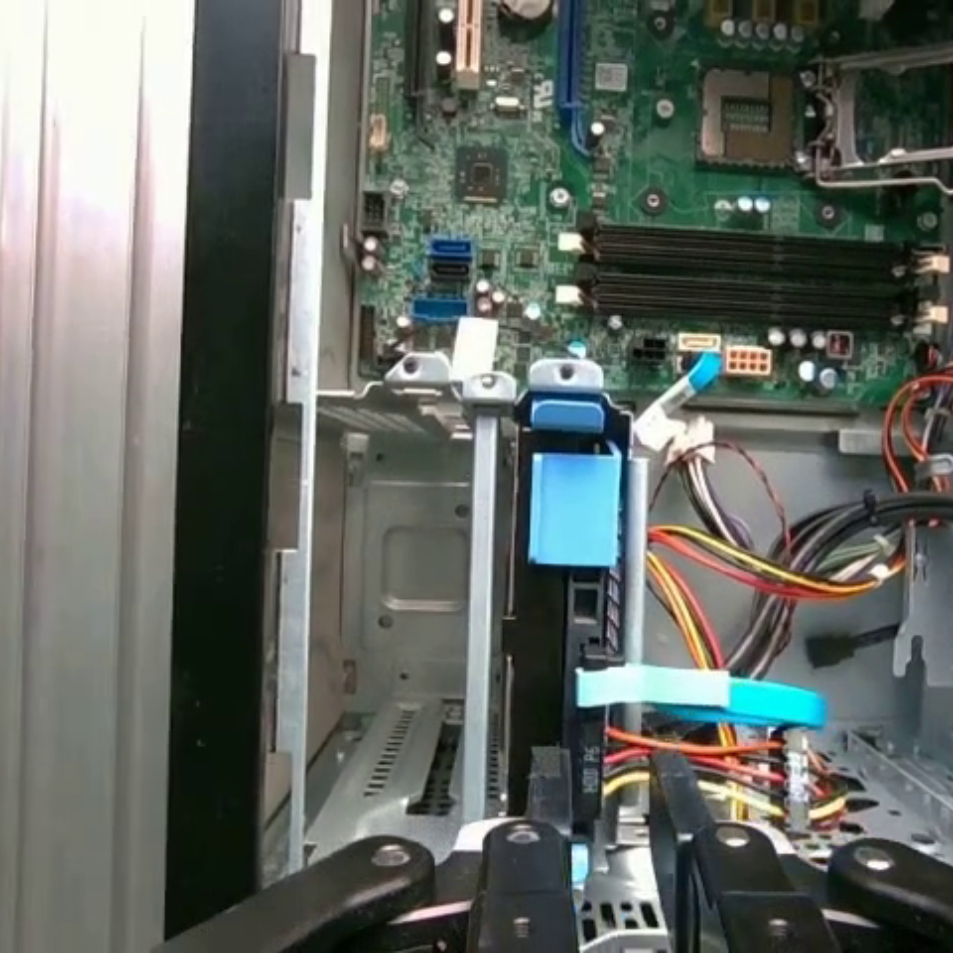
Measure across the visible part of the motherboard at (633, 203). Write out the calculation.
True span ≈ 24.5 cm
Edges: (362, 203), (942, 203)
Span in pixels = 942 − 362 = 580 px
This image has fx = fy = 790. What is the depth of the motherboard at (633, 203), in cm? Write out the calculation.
Depth = focal length × true span ÷ span in pixels = 790 × 24.5 ÷ 580 = 33.4 cm
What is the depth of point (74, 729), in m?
0.333
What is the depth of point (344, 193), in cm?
29.8
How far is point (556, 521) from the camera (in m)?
0.185
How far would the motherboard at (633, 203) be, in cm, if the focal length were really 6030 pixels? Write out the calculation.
Depth = focal length × true span ÷ span in pixels = 6030 × 24.5 ÷ 580 = 254.7 cm
